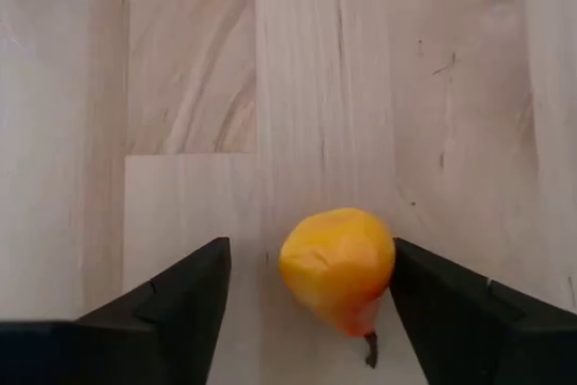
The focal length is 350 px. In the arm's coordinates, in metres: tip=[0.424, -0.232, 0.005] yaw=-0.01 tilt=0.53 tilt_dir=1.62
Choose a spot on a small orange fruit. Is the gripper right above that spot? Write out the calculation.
Small orange fruit: pixel (339, 268)
Spot straight below the gripper: (310, 256)
Offset right in the image ≈ 0.005 m
Offset up in the image ≈ -0.003 m
Image right, in the arm's axes = (cos(yaw), sin(yaw)) = (cos(-0.01), sin(-0.01)) = (1.000, -0.010)
Image up, in the arm's axes = (-sin(yaw), cos(yaw)) = (0.010, 1.000)
Move = offset right × image right + offset up × image up = 0.005 × (1.000, -0.010) + (-0.003) × (0.010, 1.000) = (0.005, -0.003) m
Target = tip + move = (0.424, -0.232) + (0.005, -0.003) = (0.429, -0.235) m
Length of the move = √(0.005² + (-0.003)²) = 0.006 m
Lined up (within 0.02 m)? 0.006 < 0.02, so yes
